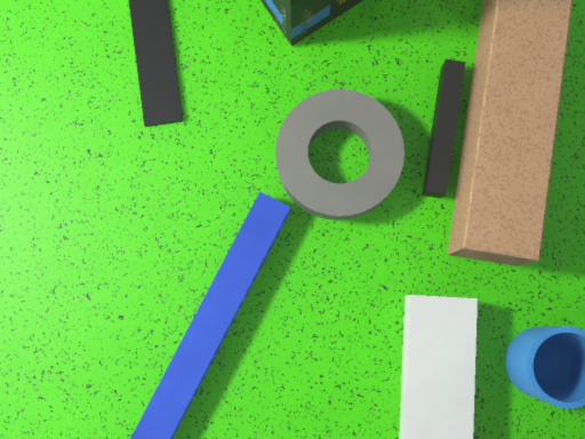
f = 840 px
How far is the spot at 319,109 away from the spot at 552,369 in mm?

175 mm.

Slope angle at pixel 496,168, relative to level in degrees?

0 deg.

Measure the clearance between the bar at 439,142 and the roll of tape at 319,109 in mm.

14 mm.

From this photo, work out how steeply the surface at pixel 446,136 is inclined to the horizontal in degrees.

0 deg.

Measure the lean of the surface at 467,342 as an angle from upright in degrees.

90 deg.

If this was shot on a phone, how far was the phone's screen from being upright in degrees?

83 deg.

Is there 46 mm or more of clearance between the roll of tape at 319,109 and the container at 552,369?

Yes.

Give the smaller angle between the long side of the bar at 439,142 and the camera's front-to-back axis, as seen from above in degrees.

14 deg.

